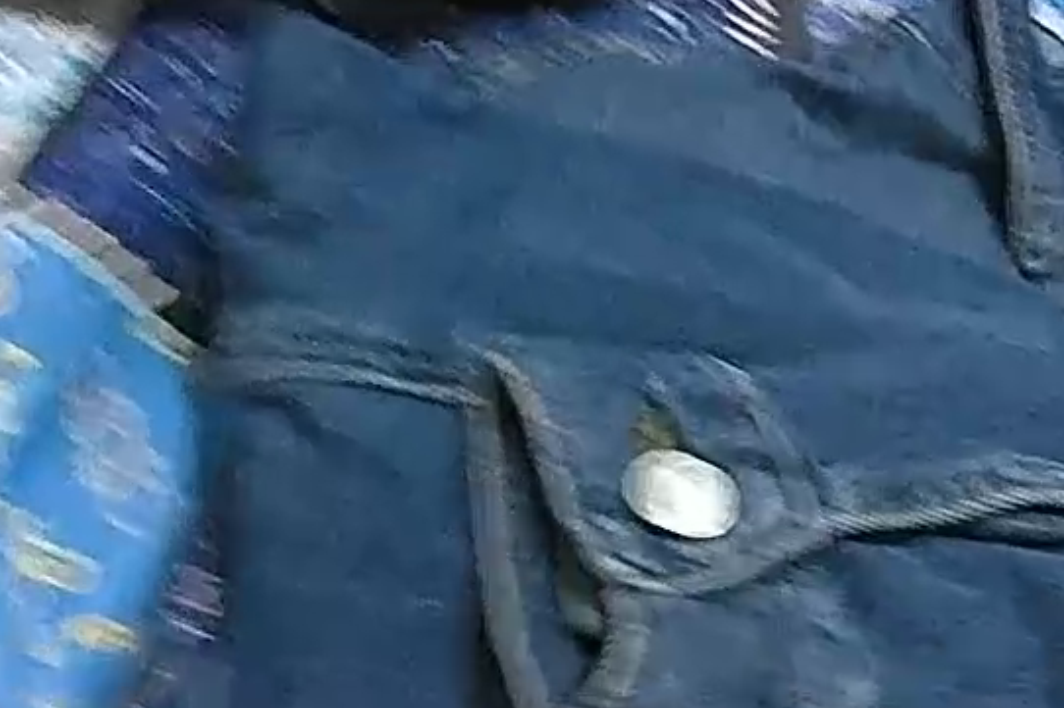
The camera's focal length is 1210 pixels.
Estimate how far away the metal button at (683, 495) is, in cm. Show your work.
True size ≈ 2.3 cm
Opposite edges: (624, 472), (737, 517)
Size in the image = √((737 - 624)² + (517 - 472)²) = 122 px
Depth = focal length × true size / size in the image = 1210 × 2.3 / 122 = 22.8 cm
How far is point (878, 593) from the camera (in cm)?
21.9
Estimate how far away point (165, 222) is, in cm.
27.6
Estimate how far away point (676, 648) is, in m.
0.203
